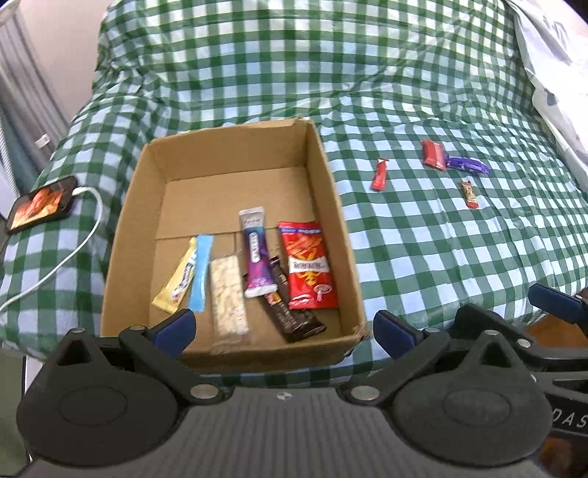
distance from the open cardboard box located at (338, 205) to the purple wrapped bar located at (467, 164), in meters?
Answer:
I get 0.398 m.
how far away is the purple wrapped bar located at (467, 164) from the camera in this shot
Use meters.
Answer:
0.483 m or so.
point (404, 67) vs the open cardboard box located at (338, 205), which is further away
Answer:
The more distant is point (404, 67).
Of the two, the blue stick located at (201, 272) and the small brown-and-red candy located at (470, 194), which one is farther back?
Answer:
The small brown-and-red candy is more distant.
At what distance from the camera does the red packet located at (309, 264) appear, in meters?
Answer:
It's about 0.369 m away.
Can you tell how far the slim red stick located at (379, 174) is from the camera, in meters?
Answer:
Estimated at 0.500 m.
